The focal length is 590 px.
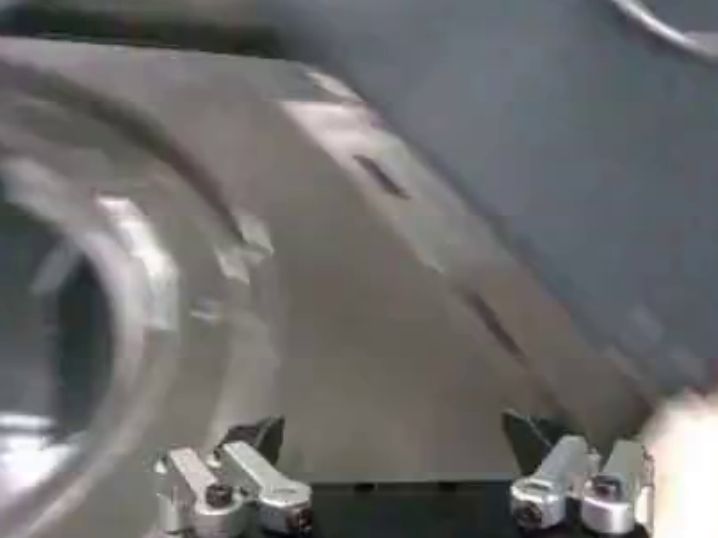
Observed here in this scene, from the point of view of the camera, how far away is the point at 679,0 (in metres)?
0.321

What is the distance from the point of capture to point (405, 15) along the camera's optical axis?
0.486m

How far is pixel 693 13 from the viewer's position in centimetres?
31.6

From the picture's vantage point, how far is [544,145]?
0.404 metres

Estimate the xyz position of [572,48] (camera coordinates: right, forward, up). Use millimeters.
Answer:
(136, 376, 140)

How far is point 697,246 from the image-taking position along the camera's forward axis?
33.0 cm

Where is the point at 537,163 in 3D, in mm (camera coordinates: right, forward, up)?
(125, 411, 74)

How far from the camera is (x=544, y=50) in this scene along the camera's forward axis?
393 mm

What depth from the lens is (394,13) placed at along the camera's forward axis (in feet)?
1.622

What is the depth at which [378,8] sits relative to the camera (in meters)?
0.508

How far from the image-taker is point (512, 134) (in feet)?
1.390

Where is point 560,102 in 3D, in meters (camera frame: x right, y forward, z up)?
(0.133, 0.389, 0.110)
